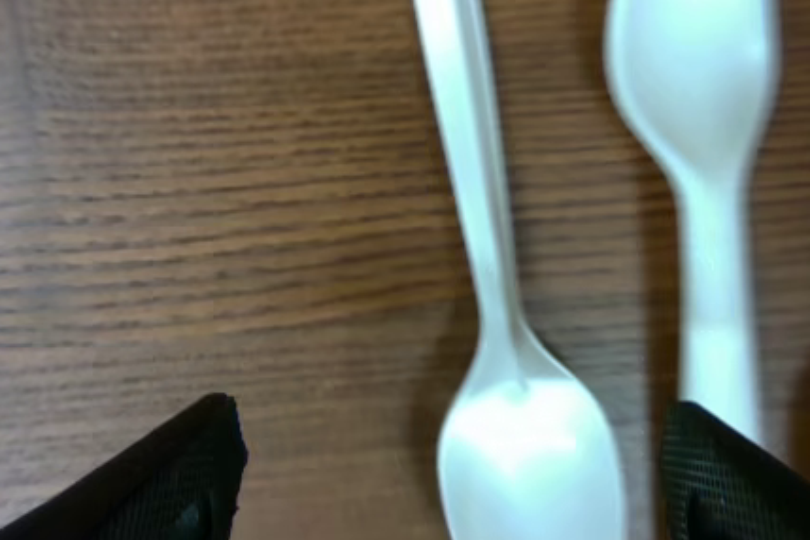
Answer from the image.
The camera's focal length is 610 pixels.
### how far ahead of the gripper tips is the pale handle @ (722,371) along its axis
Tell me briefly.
Estimated 3.1 centimeters.

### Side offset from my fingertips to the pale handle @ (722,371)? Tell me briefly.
Should be 5.8 centimeters right.

